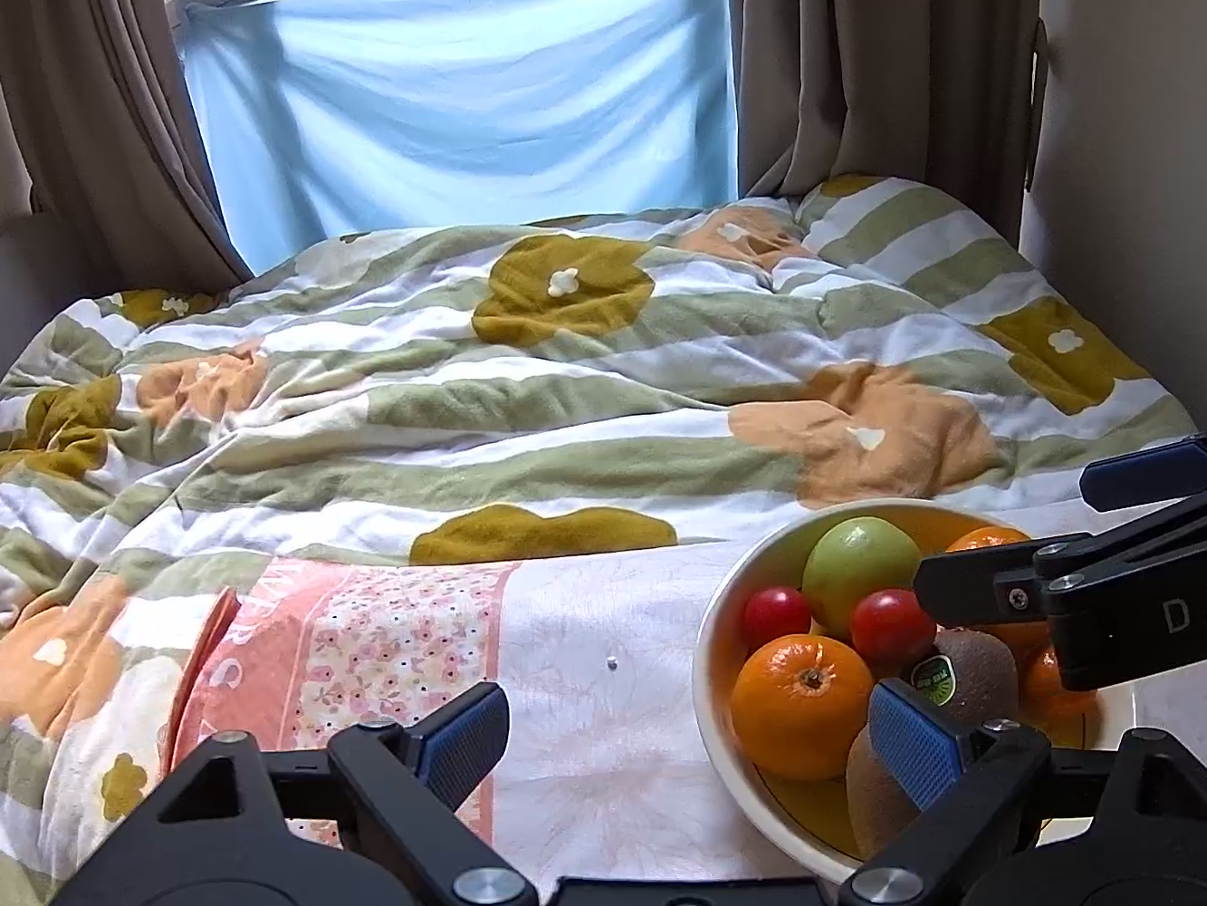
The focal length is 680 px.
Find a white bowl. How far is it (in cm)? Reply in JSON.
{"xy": [781, 806], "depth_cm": 24.9}
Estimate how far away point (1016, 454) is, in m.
0.683
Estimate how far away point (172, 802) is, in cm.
6.9
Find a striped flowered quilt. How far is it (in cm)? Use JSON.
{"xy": [570, 385], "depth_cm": 76.9}
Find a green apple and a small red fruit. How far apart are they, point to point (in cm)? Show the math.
Green apple: at (862, 557), depth ≈ 28.4 cm
Small red fruit: at (777, 611), depth ≈ 28.6 cm
Difference across the image ≈ 4.3 cm
Depth difference = 28.6 − 28.4 = 0.2 cm
Straight-line distance = √(difference across the image² + depth difference²) = √(4.3² + 0.2²) = 4.3 cm
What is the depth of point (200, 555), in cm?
65.0
